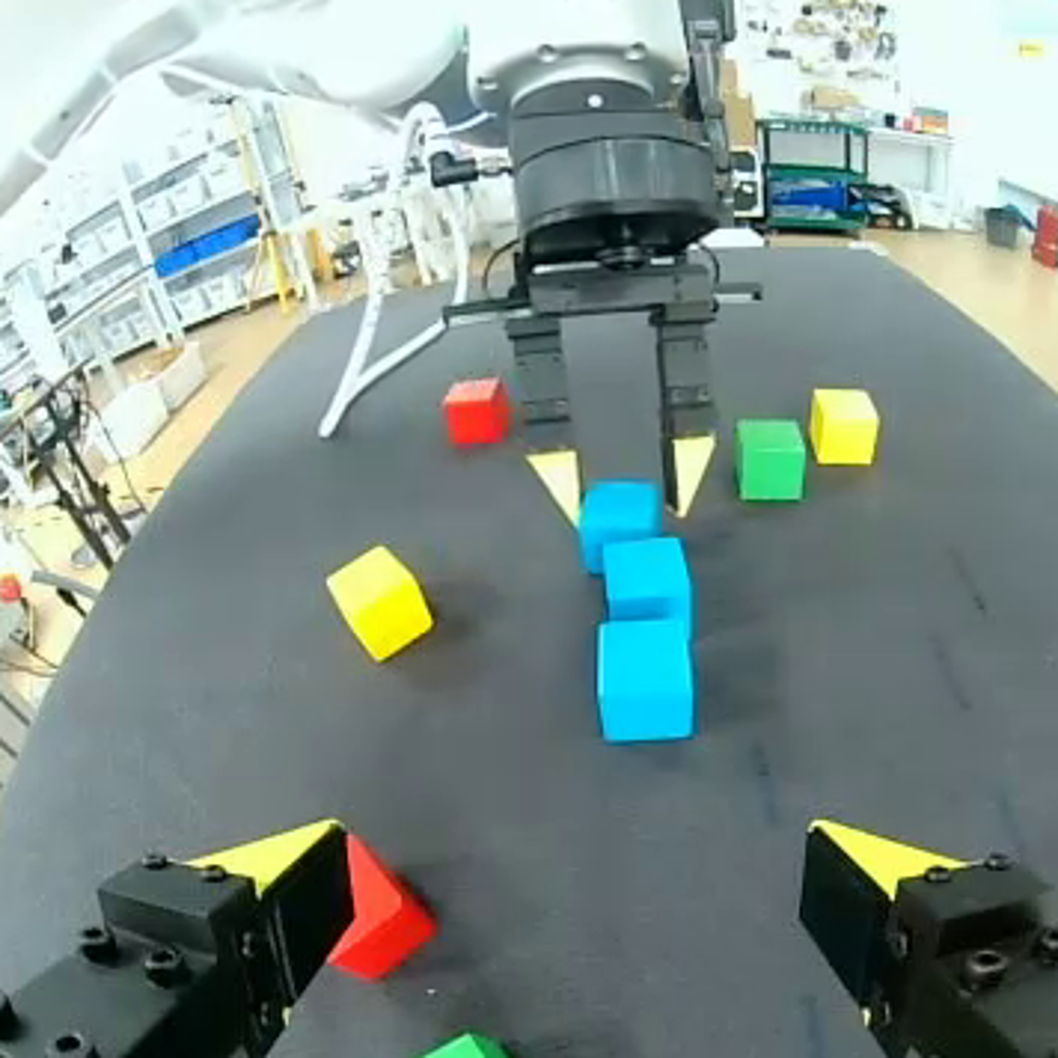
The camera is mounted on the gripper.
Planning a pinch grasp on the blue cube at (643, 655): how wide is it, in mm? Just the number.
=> 29
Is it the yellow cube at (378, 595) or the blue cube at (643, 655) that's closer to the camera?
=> blue cube
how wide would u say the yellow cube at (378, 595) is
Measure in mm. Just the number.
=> 31
